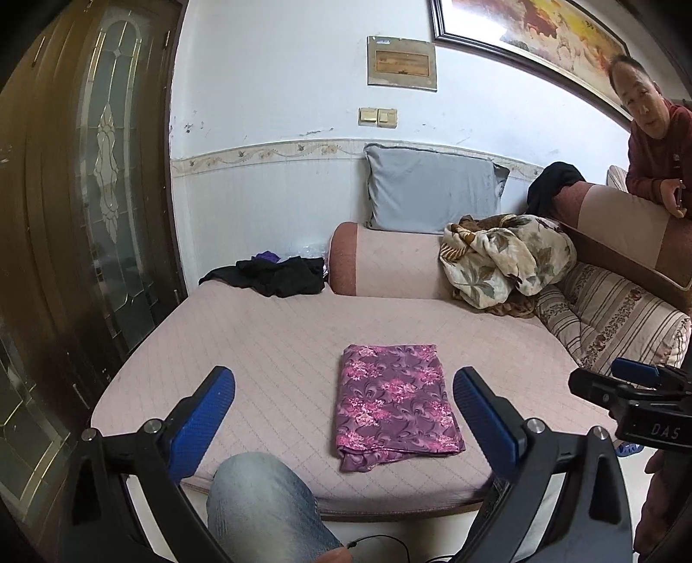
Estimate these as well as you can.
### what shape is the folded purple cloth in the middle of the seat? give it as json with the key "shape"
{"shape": "rectangular"}

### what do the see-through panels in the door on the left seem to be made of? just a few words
decorative glass

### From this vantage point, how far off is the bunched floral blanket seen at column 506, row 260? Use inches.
29.0

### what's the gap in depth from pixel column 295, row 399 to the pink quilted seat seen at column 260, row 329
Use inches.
8.5

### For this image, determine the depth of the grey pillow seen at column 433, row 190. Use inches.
38.2

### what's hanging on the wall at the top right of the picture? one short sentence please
it's a framed picture.

